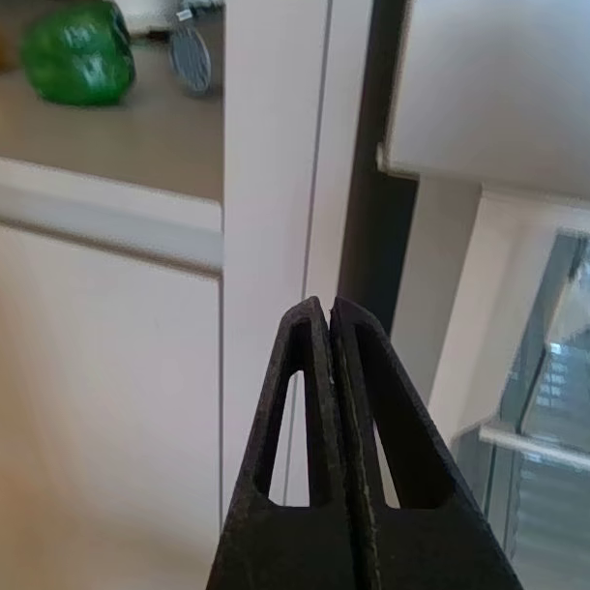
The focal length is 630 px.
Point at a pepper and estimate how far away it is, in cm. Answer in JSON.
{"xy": [76, 58], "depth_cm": 44.0}
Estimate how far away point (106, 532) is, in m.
0.54
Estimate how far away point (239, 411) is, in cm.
41.4
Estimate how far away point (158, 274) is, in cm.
37.6
